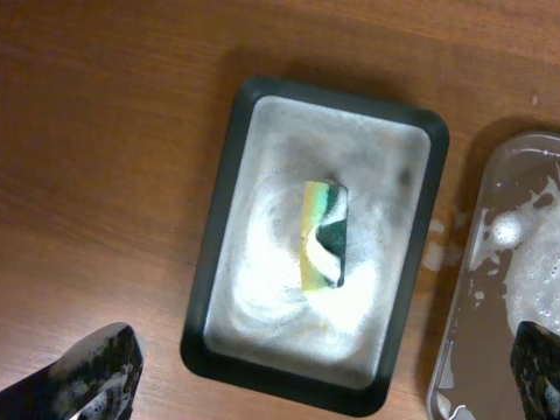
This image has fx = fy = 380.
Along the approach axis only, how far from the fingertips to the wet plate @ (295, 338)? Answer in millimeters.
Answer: 201 mm from the fingertips.
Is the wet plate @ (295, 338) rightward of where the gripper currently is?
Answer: No
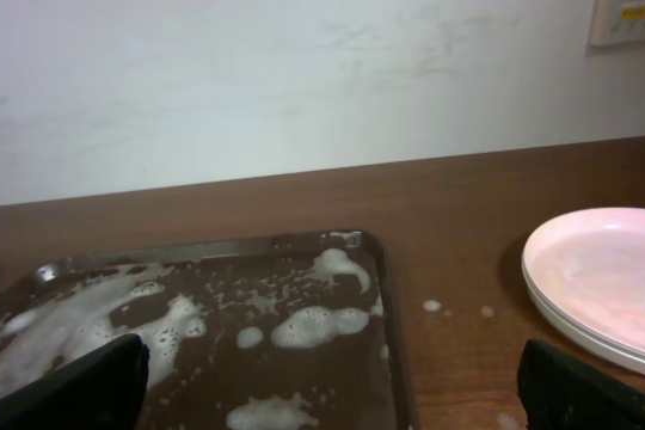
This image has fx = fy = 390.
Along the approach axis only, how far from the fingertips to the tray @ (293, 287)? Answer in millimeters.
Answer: 239 mm from the fingertips.
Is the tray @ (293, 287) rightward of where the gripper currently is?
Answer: No
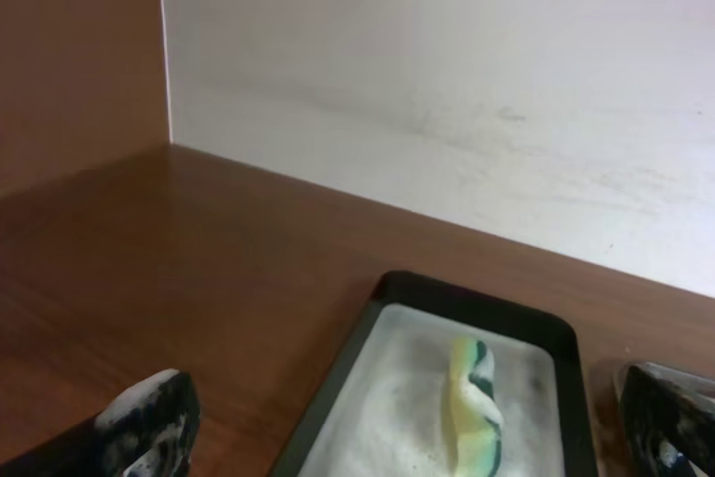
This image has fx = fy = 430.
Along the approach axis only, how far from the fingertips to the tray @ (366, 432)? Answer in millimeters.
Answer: 141 mm from the fingertips.
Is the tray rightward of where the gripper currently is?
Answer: No
